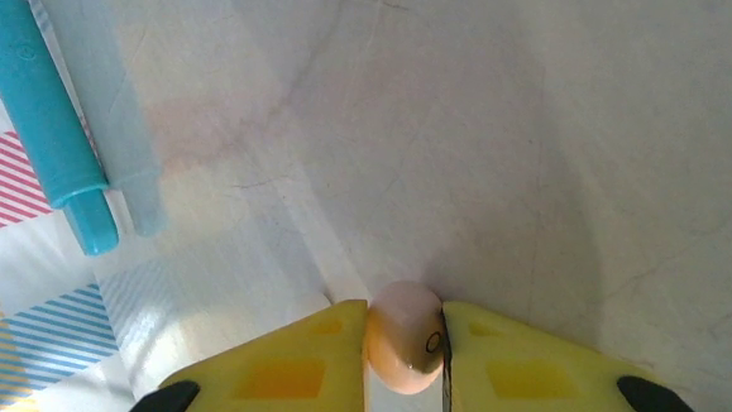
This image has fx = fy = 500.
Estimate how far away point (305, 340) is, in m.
0.074
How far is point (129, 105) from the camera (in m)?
0.223
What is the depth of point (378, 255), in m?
0.108
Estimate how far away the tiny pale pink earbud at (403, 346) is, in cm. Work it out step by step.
True size ≈ 2.1 cm
Edge pixels: (402, 393), (406, 281)
Size in the image = sqrt((406 - 402)^2 + (393 - 281)^2) = 112 px
Depth = focal length * true size / size in the image = 500 * 2.1 / 112 = 9.4 cm
